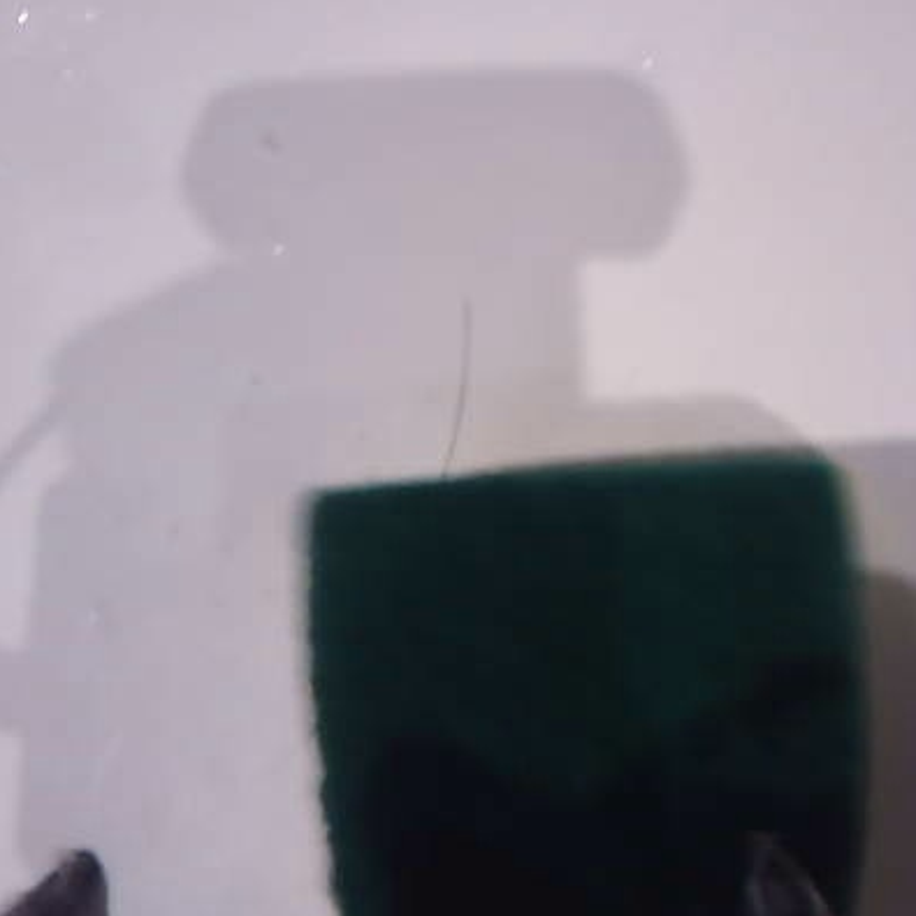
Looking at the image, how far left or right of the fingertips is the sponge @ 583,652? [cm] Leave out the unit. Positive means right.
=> 1.5
